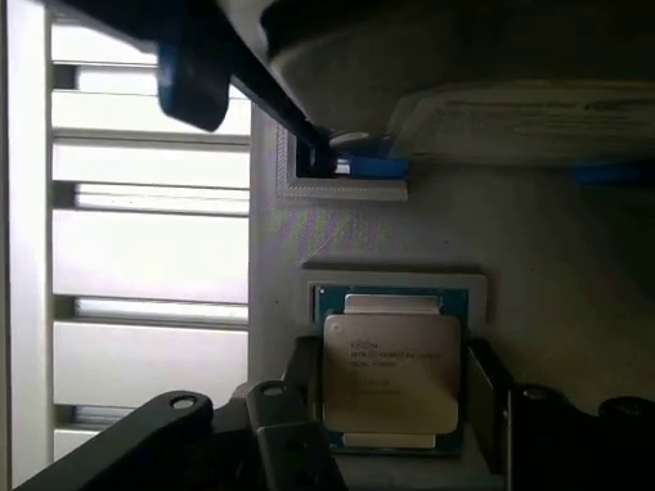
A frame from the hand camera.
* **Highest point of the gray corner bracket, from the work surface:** 0.041 metres.
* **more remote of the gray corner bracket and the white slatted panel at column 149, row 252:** The white slatted panel.
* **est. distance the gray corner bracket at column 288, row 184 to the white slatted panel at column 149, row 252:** 0.076 metres.
